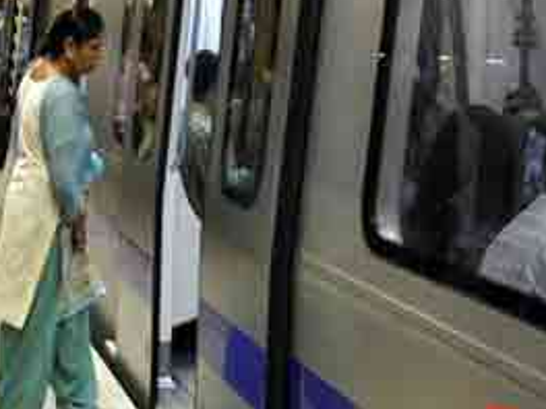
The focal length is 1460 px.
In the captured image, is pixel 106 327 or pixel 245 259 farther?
pixel 106 327

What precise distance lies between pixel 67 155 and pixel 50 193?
17 cm

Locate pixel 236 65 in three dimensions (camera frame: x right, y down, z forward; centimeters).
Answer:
(-11, -43, 446)

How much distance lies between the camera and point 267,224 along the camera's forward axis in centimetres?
397

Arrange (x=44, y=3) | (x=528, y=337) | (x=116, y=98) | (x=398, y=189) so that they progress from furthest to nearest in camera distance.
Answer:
(x=44, y=3) → (x=116, y=98) → (x=398, y=189) → (x=528, y=337)

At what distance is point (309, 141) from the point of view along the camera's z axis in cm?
385

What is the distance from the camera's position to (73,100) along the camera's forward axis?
5.09 meters

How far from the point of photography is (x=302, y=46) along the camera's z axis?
152 inches

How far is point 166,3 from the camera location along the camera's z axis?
5820mm

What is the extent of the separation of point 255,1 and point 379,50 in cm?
101

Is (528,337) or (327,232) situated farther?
(327,232)

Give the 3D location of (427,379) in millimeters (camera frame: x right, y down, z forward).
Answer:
(316, 360, 3022)

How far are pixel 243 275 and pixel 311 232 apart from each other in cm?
47

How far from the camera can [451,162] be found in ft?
10.2

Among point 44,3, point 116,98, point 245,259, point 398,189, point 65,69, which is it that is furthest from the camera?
point 44,3

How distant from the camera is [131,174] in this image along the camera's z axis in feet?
20.7

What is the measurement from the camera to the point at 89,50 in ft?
17.0

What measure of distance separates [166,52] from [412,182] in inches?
98.4

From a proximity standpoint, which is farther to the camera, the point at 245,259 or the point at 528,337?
the point at 245,259

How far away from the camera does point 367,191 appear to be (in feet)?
11.2

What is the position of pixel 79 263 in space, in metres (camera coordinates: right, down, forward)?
(-0.72, 0.22, 5.39)

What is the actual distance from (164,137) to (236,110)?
3.90 feet

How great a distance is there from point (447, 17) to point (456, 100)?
188mm
